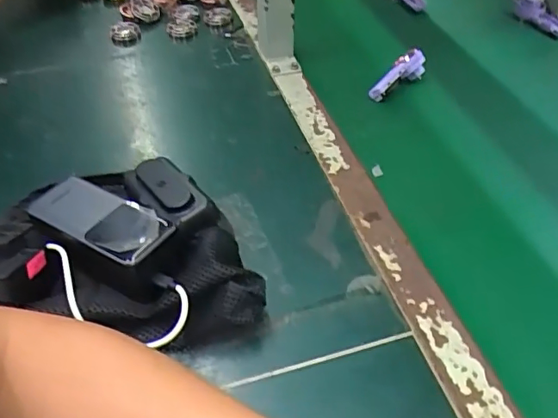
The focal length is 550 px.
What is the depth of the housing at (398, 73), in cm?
67.9
